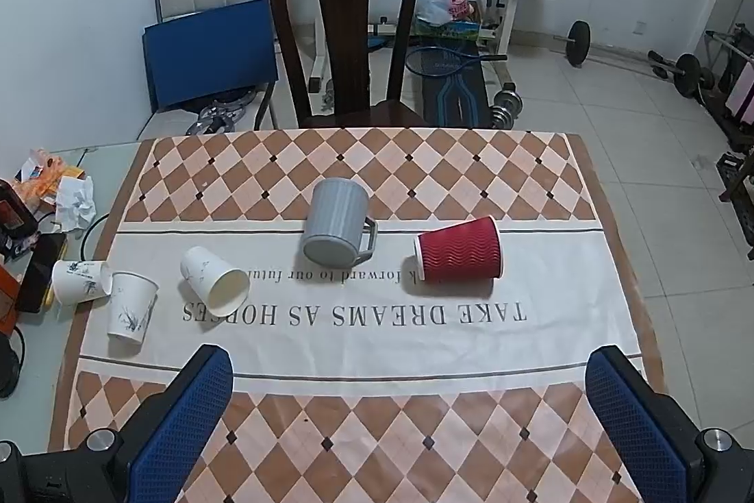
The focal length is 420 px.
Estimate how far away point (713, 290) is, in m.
1.530
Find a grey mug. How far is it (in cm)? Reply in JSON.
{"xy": [339, 223], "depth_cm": 58.9}
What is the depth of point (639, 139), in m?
2.123
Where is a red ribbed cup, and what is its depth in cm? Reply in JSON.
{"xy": [459, 251], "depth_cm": 58.1}
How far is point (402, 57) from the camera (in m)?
1.335
